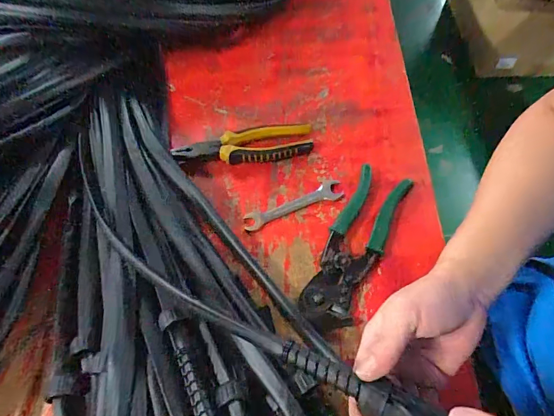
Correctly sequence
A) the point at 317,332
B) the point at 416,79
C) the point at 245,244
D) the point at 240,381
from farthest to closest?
1. the point at 416,79
2. the point at 245,244
3. the point at 317,332
4. the point at 240,381

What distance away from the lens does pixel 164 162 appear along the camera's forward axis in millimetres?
509

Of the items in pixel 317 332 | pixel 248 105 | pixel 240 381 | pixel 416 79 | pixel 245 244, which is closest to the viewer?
pixel 240 381

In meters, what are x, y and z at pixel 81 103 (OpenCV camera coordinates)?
(-0.276, -0.148, 0.544)

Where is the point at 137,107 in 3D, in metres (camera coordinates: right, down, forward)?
(-0.206, -0.151, 0.568)

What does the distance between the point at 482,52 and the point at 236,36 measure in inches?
55.00

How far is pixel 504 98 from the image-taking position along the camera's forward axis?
1.615 meters

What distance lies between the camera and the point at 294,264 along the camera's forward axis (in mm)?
438

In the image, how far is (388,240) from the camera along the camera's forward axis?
440 mm

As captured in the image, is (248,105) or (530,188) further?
(248,105)

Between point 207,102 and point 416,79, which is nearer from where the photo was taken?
point 207,102

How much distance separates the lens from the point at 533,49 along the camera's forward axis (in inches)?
59.81

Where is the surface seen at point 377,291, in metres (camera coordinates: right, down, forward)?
(0.113, 0.093, 0.415)

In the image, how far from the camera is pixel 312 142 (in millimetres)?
525

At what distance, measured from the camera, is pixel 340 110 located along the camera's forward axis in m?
0.572

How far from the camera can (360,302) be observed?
410 mm

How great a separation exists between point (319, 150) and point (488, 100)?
143.8cm

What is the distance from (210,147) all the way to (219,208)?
0.097m

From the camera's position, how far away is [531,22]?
1.445 metres

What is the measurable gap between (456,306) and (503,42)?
1712mm

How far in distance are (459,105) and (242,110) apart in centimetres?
140.3

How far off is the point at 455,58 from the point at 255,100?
1.418m

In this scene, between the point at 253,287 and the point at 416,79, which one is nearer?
the point at 253,287
